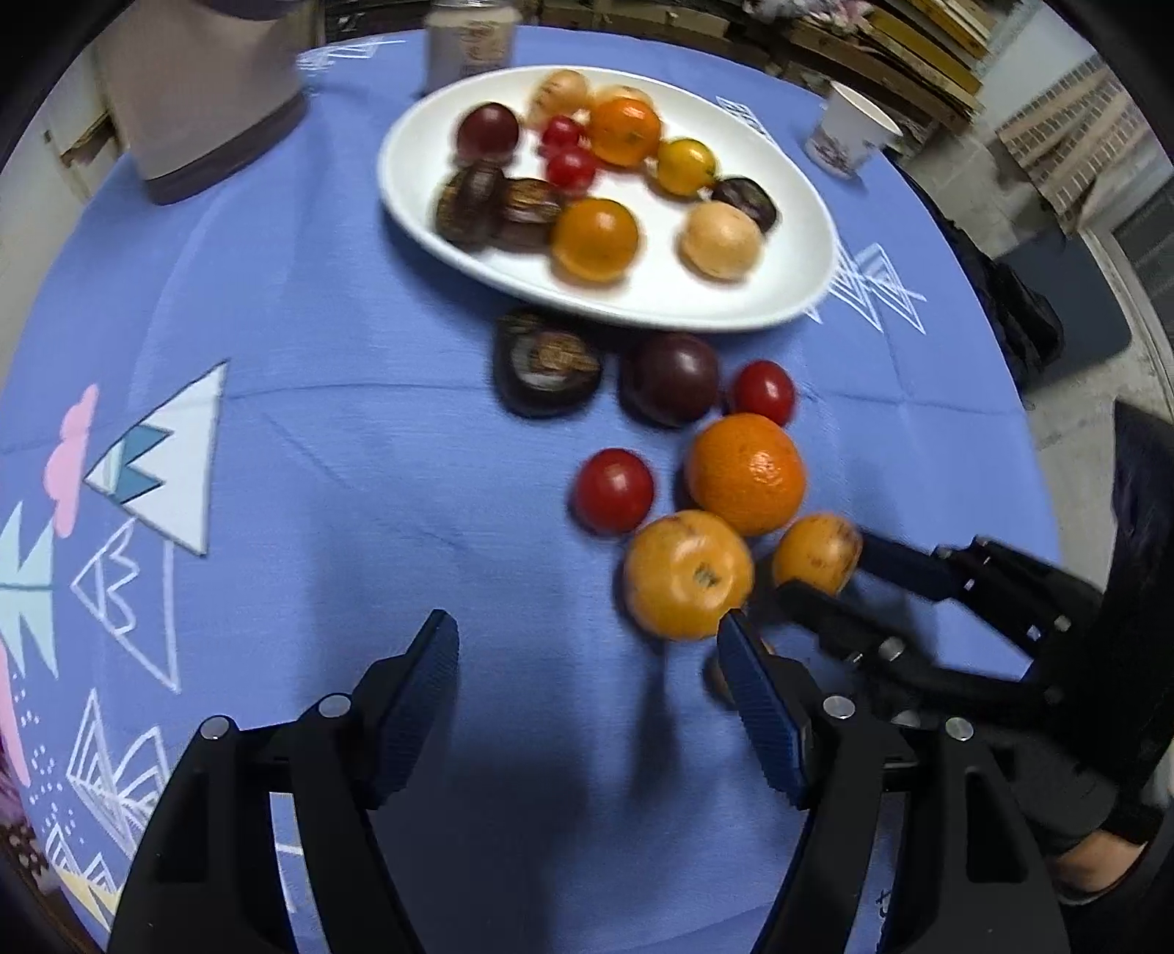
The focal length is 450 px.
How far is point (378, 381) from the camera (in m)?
0.17
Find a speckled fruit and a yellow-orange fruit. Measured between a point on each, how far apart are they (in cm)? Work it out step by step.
Speckled fruit: pixel (817, 552), depth ≈ 14.4 cm
Yellow-orange fruit: pixel (688, 574), depth ≈ 14.0 cm
Gap across the image ≈ 4.9 cm
Depth gap = 14.4 − 14.0 = 0.4 cm
Total distance = √(gap across the image² + depth gap²) = √(4.9² + 0.4²) = 4.9 cm
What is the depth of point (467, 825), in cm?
13.4
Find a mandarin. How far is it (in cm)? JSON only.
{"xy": [745, 472], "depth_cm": 14.8}
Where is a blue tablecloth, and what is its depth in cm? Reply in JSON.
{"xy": [294, 353], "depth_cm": 16.3}
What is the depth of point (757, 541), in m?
0.18
